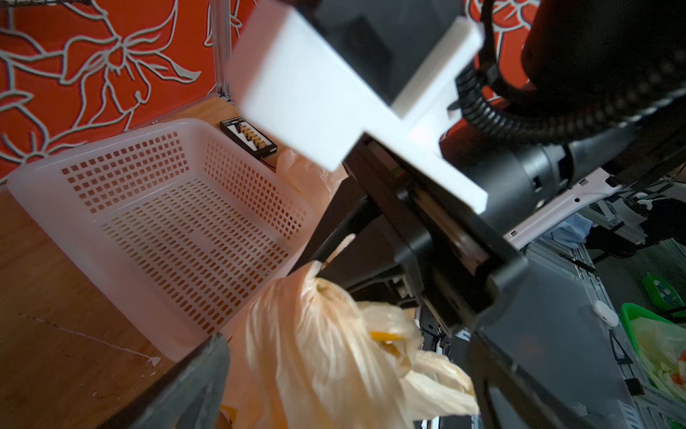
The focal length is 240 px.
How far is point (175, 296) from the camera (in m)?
0.36
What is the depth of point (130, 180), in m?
0.41
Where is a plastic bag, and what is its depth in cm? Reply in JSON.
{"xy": [332, 367], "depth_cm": 9.6}
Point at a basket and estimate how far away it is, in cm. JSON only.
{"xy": [179, 224], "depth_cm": 43.2}
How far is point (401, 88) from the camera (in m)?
0.07
